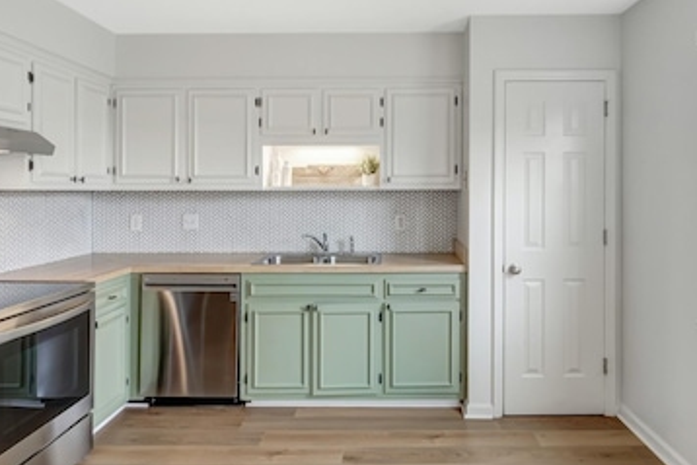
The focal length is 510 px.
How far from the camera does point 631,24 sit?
2.85m

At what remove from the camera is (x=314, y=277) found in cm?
328

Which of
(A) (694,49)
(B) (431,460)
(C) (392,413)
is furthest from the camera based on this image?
(C) (392,413)

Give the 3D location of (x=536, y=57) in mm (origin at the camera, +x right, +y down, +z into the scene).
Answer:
(1168, -1088, 3039)

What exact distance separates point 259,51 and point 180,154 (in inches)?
35.5

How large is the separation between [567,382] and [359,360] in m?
1.31

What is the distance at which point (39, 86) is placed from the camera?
9.46 ft

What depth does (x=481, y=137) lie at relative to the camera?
309 centimetres

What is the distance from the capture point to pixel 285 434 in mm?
3046

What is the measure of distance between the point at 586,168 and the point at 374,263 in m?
1.49

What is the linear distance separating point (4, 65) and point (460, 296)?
281 centimetres

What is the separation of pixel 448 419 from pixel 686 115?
7.08 ft

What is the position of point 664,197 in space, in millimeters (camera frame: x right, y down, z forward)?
(1648, -187, 2557)

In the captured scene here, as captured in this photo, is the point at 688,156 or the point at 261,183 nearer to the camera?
the point at 688,156

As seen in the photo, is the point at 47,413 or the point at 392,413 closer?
the point at 47,413

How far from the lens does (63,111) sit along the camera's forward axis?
3.09 m

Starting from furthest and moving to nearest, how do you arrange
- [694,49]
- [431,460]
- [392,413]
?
[392,413], [431,460], [694,49]

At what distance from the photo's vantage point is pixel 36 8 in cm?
281

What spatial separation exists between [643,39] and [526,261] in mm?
1433

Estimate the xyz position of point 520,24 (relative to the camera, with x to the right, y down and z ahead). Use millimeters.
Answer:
(1069, -1289, 3025)

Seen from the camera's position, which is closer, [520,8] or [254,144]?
[520,8]

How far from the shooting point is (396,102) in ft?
11.2

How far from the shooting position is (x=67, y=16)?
3.06 meters
